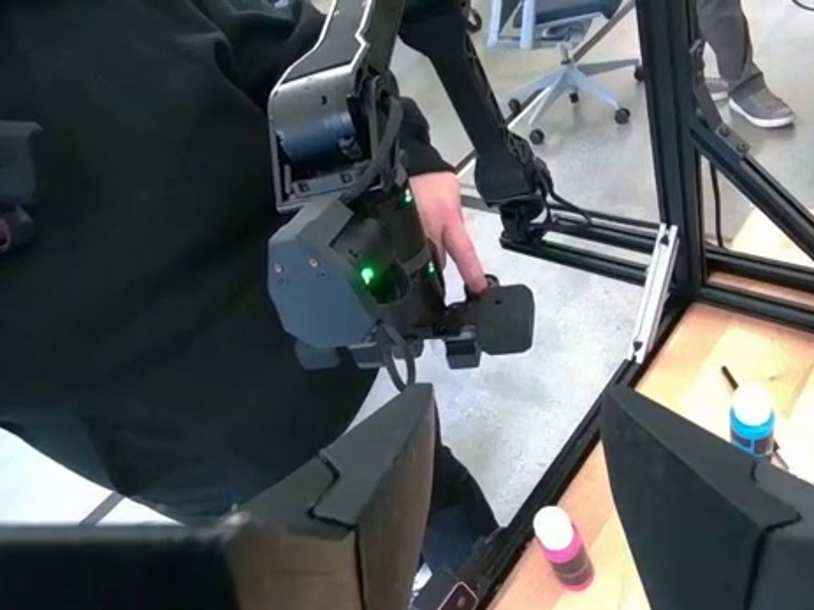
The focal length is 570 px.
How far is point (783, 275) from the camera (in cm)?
62.4
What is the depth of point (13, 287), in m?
0.379
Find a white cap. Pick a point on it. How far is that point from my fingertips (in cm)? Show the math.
Where the fingertips would meet: at (525, 408), depth ≈ 10.9 cm
White cap: at (552, 524), depth ≈ 43.0 cm
Forward = object depth − fingertip depth = 43.0 − 10.9 = 32.1 cm
Right of the fingertips ≈ 5.2 cm
Down from the fingertips ≈ 14.3 cm
Total distance = √(forward² + right² + down²) = √(32.1² + 5.2² + 14.3²) = 35.5 cm
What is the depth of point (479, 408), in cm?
171.4
